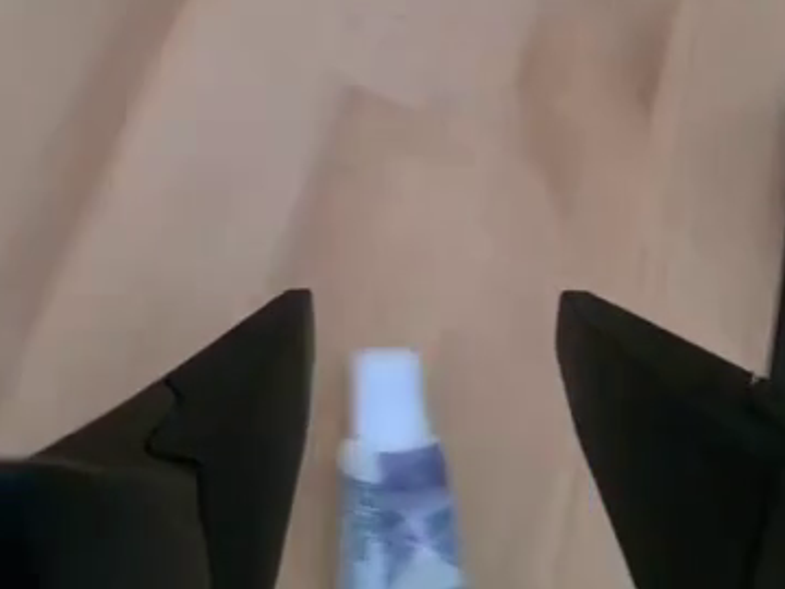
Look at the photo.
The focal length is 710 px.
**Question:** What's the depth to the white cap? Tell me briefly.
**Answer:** The camera is 16.4 cm from the white cap.

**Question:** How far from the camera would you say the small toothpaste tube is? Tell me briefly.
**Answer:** Looks like 15.9 cm.

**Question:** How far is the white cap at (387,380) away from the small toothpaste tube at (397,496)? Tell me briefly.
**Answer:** The distance is about 2.6 cm.

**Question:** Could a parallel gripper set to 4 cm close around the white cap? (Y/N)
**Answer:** Y.

